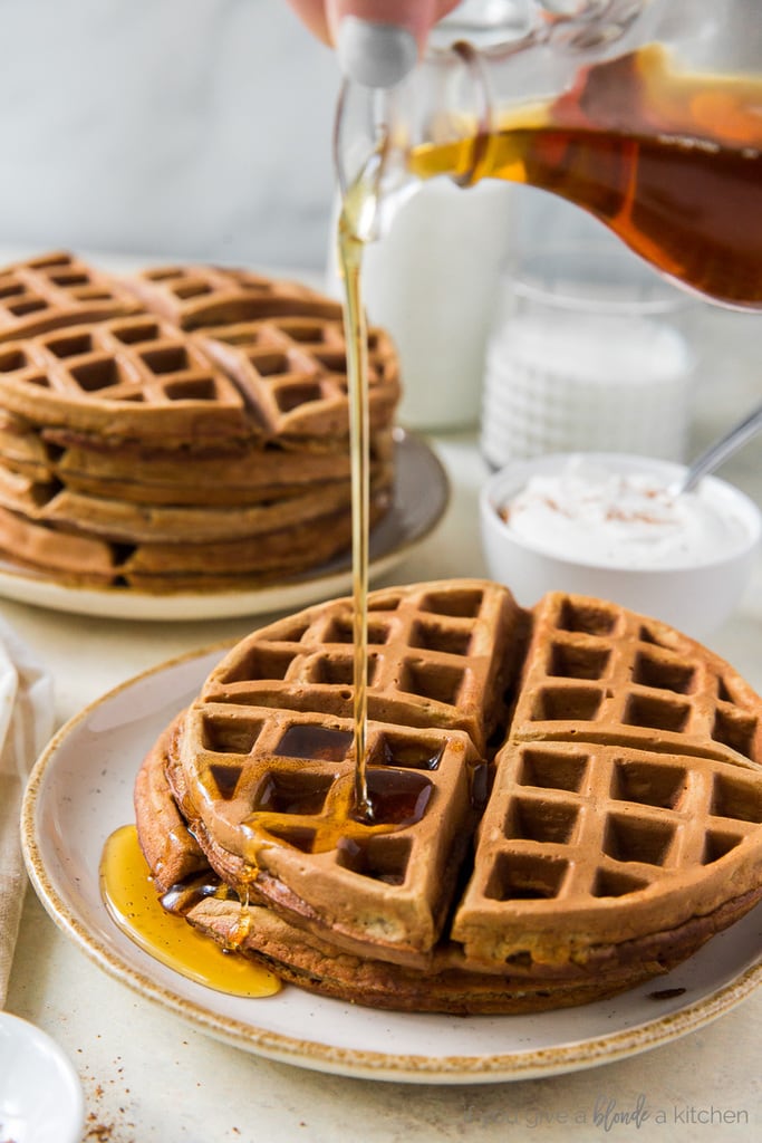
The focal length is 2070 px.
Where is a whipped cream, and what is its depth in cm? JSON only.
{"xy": [623, 519], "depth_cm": 71.1}
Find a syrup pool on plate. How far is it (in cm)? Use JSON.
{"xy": [170, 925], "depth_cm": 53.0}
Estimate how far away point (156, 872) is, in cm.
54.2
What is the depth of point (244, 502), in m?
0.705
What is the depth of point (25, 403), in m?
0.685
